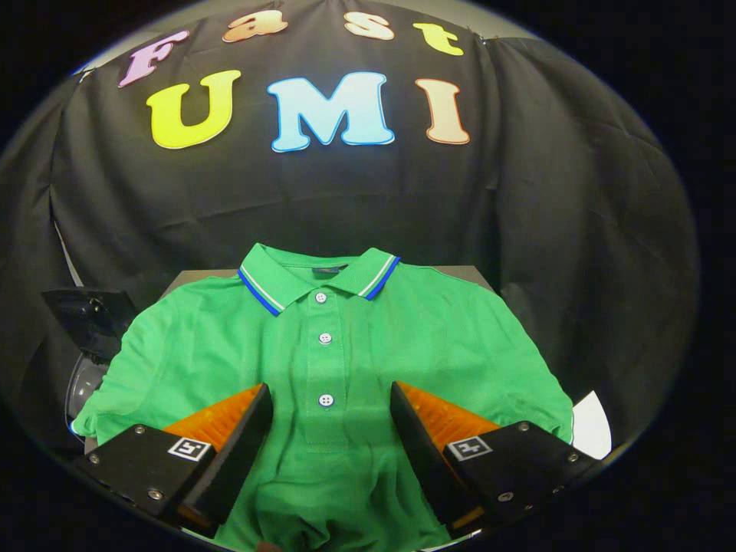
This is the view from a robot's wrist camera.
Prompt: Compute the depth difference, the point at (238, 285) minus the green shirt near (331, 368). Measure in mm. Roughly is fine.
Response: approximately 93 mm

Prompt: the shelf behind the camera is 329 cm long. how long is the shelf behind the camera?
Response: 329 cm

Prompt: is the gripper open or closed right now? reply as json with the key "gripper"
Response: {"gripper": "open"}

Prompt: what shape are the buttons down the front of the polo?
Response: they're round.

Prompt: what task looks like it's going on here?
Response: it looks like the gripper is about to handle or fold a polo that's laid out flat.

